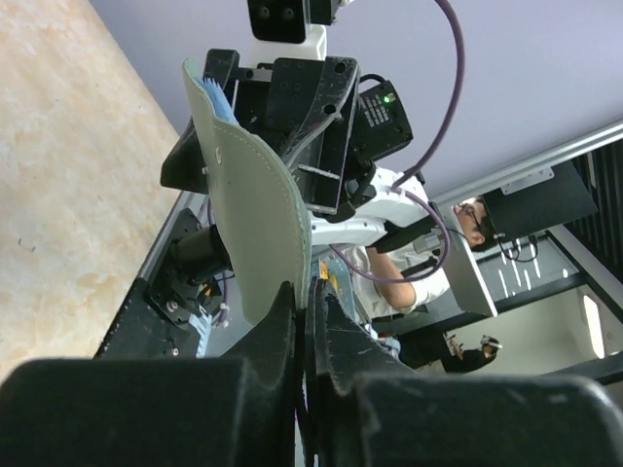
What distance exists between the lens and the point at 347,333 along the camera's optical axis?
0.319 feet

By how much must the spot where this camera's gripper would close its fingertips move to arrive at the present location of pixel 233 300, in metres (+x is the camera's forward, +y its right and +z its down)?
(0.513, -0.123, 0.086)

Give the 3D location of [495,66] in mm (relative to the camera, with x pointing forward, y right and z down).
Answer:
(722, 318, -288)

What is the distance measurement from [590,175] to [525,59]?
12.814 feet

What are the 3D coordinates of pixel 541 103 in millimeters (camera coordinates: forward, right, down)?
(762, 419, -237)

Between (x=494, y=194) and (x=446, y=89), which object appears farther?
(x=494, y=194)

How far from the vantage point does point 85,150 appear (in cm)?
46.7

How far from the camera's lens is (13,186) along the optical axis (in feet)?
1.176

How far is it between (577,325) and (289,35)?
4.757 meters

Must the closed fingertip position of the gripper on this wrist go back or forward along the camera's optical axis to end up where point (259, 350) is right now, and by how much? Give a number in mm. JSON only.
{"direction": "back", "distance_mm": 60}

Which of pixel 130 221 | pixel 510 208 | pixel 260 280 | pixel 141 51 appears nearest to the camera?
pixel 260 280

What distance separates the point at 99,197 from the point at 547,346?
4620 mm

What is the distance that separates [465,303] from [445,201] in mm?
381

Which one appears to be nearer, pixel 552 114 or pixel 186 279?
pixel 186 279

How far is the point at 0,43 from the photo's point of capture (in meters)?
0.409

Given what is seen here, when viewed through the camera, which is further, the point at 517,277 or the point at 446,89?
the point at 517,277

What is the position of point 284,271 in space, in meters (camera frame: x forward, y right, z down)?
(0.138, -0.009, 0.013)

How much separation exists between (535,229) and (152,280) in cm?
82.3

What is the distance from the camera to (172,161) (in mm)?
228

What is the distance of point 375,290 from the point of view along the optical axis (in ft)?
4.740

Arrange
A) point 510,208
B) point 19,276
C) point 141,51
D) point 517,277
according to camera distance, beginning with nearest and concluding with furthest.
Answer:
point 19,276 < point 141,51 < point 510,208 < point 517,277

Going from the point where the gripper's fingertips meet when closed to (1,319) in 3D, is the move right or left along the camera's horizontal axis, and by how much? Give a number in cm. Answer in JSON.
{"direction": "left", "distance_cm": 22.7}

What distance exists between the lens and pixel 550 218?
926mm

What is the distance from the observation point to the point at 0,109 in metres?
0.378

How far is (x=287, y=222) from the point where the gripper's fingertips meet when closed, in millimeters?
28

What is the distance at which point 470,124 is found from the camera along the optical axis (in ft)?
2.565

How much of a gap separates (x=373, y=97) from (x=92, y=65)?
0.406m
